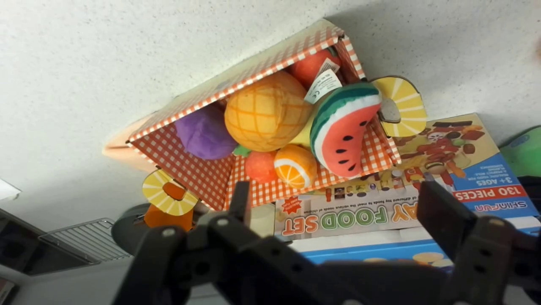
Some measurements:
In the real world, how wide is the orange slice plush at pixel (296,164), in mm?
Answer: In reality, the orange slice plush at pixel (296,164) is 56 mm wide.
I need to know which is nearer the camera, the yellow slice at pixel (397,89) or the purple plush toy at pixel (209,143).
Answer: Of the yellow slice at pixel (397,89) and the purple plush toy at pixel (209,143), the shallower in depth is the yellow slice.
